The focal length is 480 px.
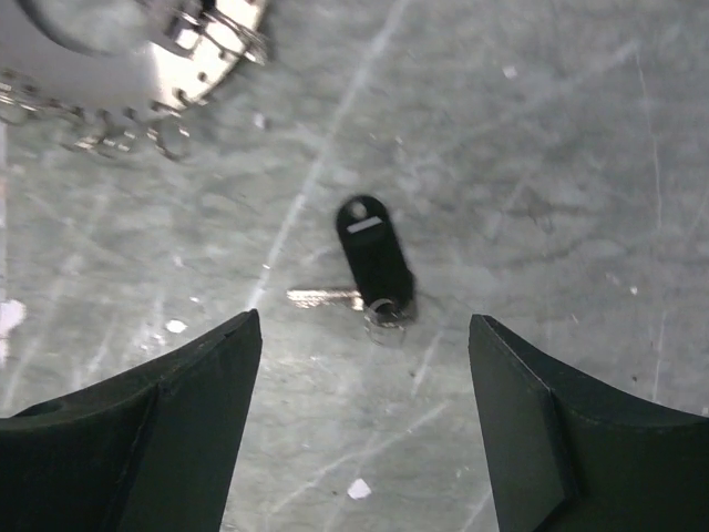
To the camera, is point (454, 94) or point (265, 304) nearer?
point (454, 94)

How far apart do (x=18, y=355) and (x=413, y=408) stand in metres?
0.182

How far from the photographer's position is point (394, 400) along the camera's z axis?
20.1cm

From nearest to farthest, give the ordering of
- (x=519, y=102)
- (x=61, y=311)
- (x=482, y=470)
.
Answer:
(x=519, y=102), (x=482, y=470), (x=61, y=311)

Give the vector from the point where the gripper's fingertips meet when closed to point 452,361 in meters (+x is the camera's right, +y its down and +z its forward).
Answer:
(0.036, 0.021, 0.045)

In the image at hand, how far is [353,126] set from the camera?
0.620 feet

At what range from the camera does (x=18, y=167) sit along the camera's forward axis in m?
0.216

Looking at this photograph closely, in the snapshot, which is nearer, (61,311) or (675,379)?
(675,379)

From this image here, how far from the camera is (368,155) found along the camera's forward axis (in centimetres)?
19.0

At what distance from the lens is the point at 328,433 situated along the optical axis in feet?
0.681

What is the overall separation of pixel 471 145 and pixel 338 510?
6.49 inches

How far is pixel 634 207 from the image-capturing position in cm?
17.5

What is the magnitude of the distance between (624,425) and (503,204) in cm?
13.8

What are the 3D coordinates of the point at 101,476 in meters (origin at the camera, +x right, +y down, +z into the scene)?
(-0.034, 0.028, 0.067)

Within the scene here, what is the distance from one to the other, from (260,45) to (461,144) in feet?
0.285

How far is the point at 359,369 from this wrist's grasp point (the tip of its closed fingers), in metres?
0.058

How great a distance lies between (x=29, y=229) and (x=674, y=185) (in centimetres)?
26.7

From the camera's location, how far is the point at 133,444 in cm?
7.5

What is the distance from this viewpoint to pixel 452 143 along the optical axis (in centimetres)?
18.3

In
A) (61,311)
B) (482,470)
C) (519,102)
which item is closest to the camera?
(519,102)

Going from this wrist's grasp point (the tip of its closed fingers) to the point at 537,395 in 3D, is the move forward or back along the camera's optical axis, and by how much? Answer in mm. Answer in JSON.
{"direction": "back", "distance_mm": 69}

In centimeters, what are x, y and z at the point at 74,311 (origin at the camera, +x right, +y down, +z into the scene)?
(-12.4, 2.0, 22.1)

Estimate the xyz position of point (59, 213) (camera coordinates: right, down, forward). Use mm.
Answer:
(-128, -23, 216)

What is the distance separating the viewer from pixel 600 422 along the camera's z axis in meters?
0.060

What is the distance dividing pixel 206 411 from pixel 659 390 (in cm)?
17.2

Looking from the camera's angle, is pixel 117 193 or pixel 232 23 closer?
pixel 232 23

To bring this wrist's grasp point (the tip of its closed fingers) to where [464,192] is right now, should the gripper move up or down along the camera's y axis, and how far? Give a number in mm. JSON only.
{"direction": "up", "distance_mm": 47}
